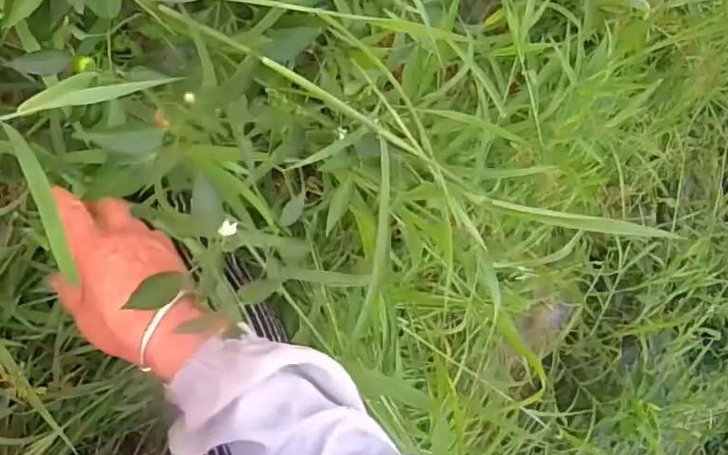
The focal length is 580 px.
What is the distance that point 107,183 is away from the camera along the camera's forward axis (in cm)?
36.9

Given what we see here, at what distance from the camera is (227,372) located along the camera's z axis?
288mm

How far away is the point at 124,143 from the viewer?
26.3cm

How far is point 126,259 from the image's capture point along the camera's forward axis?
321 millimetres

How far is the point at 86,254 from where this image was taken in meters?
0.318

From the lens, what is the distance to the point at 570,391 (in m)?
1.234

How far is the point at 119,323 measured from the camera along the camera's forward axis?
0.306 metres
